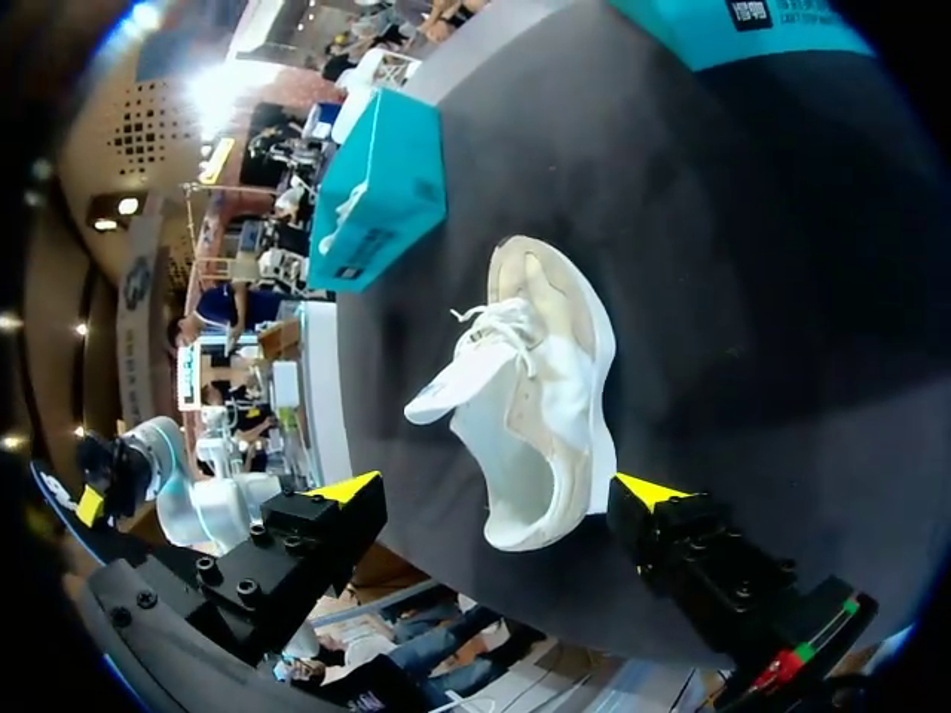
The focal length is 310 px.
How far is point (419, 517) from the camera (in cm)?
53.8
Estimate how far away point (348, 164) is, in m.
0.575
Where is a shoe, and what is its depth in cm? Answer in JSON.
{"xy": [544, 394], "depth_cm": 22.8}
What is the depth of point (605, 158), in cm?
26.2
